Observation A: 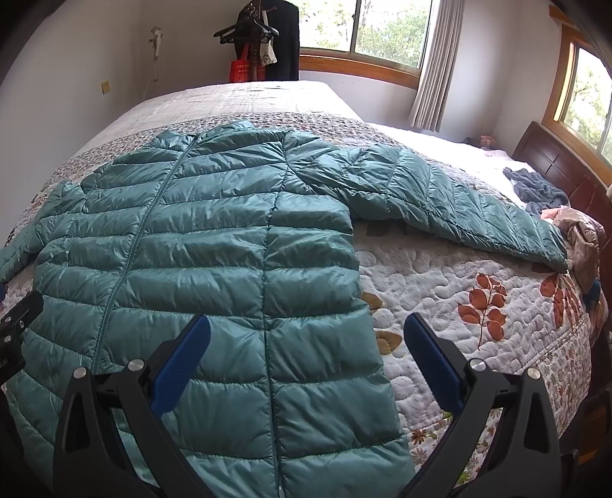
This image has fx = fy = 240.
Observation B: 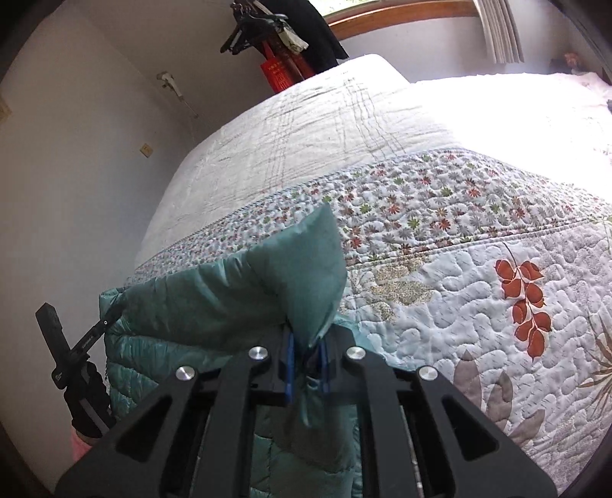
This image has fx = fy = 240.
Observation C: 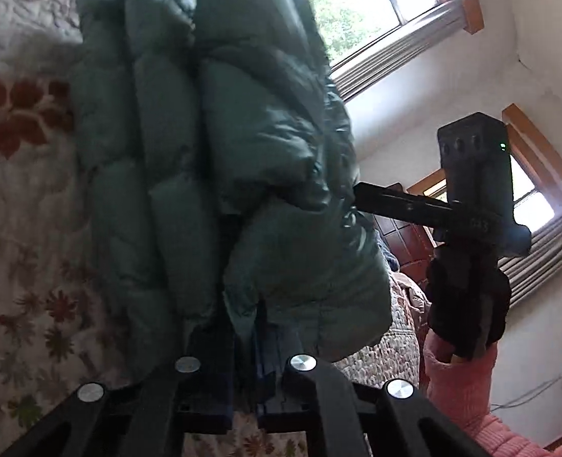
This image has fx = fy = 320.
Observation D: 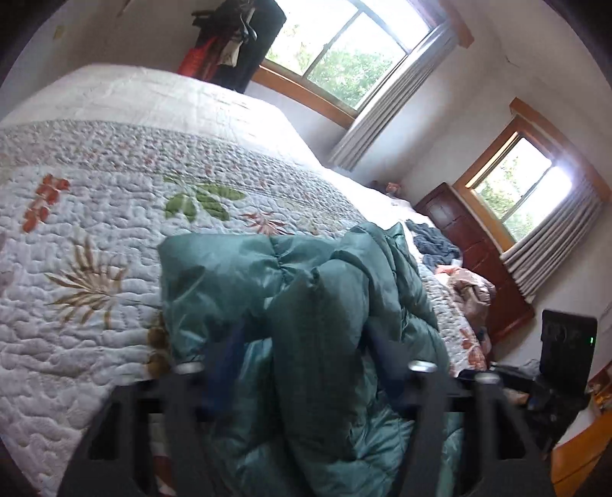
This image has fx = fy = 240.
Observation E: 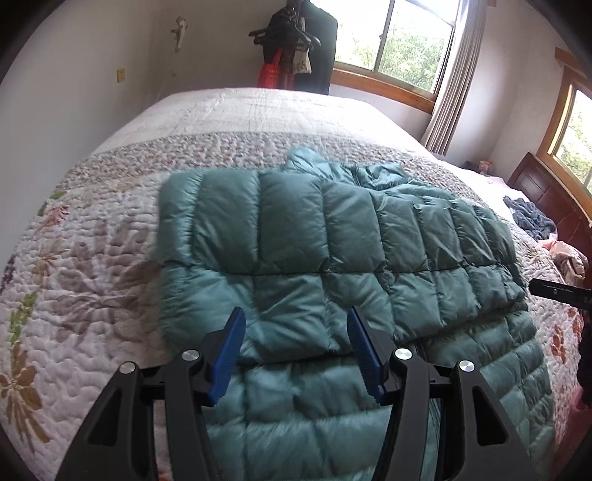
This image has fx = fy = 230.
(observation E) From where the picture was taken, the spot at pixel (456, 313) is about 16.1 centimetres away.
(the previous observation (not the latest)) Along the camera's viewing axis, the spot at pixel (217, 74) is 105.6 centimetres out.
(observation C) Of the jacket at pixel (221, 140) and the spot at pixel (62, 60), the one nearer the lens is the jacket at pixel (221, 140).
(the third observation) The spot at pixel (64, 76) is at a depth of 15.3 centimetres.
